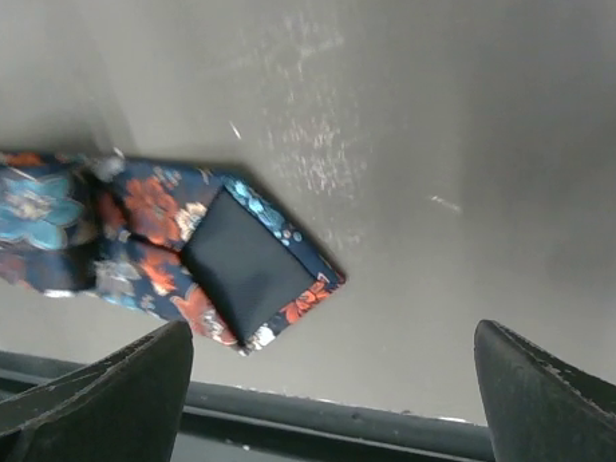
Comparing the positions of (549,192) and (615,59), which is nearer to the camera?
(615,59)

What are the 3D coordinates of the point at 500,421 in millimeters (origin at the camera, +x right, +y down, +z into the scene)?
(46, 46, 121)

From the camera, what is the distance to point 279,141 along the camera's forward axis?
18.2cm

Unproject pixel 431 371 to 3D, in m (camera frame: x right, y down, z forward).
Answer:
(0.047, 0.053, 0.193)

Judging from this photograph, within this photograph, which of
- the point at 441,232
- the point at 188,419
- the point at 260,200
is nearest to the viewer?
the point at 441,232

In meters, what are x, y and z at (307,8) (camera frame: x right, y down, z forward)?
(0.000, -0.065, 0.157)

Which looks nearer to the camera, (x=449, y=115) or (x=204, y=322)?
(x=449, y=115)

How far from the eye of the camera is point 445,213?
0.163 m

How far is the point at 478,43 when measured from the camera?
13.8cm

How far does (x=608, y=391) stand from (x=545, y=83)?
8.1cm

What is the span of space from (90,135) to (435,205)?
14.7 cm

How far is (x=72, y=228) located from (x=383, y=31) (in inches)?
5.50

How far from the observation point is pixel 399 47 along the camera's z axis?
0.148m

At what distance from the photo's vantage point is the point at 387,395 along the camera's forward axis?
20.9 centimetres

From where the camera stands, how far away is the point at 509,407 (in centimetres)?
11.5

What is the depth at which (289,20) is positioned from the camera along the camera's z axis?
6.35 inches

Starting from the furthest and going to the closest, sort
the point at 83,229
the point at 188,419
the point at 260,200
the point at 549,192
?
the point at 188,419 > the point at 83,229 > the point at 260,200 > the point at 549,192

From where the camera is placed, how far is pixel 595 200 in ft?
0.457

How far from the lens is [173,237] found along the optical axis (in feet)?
0.727

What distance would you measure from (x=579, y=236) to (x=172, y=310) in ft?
0.558

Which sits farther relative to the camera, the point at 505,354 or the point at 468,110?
the point at 468,110

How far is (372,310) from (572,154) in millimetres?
89

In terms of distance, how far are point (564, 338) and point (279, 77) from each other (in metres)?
0.124
